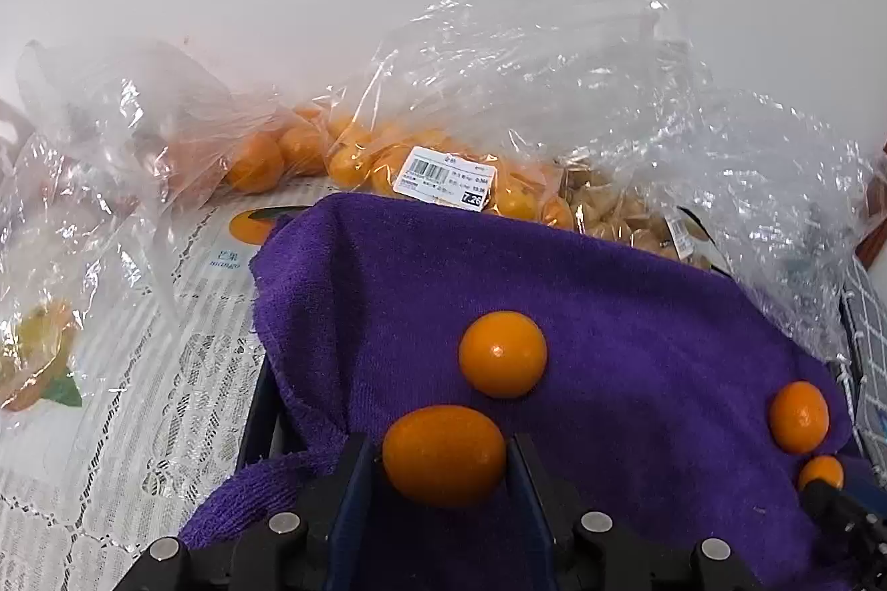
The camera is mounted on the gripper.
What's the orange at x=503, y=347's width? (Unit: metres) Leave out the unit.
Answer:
0.034
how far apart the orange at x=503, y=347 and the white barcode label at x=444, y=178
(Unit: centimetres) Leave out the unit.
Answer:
14.1
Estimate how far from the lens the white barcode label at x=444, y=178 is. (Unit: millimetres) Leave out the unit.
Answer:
243
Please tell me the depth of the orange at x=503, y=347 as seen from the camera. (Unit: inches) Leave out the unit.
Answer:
5.9
